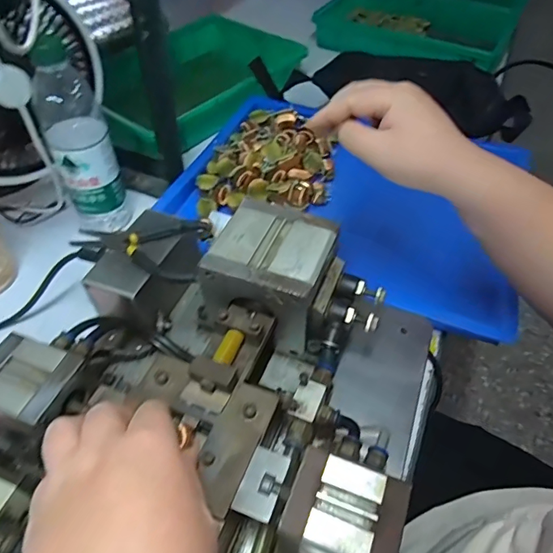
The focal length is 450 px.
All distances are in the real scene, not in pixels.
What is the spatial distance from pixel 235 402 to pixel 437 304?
0.294 m

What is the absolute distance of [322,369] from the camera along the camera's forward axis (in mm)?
358

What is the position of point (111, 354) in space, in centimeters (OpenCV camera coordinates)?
(-14.3, 6.8, 39.8)

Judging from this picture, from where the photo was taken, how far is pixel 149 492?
19.6 centimetres

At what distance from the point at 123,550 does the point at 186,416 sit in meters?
0.139

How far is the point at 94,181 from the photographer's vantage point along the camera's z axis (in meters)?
0.518

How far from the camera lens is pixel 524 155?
62.3 cm

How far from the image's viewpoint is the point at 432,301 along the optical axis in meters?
0.520

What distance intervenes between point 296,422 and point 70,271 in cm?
33.5

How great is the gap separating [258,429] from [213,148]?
0.427m

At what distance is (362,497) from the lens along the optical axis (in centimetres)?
25.9

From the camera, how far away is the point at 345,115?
36.8cm

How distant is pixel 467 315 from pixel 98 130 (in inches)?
18.02

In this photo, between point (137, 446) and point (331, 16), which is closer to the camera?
point (137, 446)

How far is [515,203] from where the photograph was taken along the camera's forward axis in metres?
0.340

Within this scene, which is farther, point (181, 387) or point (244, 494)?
point (181, 387)

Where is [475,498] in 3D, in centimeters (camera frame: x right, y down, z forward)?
(20.2, 22.5, 45.3)

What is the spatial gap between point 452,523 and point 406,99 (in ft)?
1.300

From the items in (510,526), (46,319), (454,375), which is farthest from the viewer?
(454,375)

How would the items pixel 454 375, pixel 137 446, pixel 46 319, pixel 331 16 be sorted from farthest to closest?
pixel 454 375 > pixel 331 16 > pixel 46 319 > pixel 137 446

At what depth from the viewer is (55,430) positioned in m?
0.243

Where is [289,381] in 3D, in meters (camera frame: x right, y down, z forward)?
(0.012, 0.093, 0.398)

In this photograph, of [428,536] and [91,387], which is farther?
[428,536]
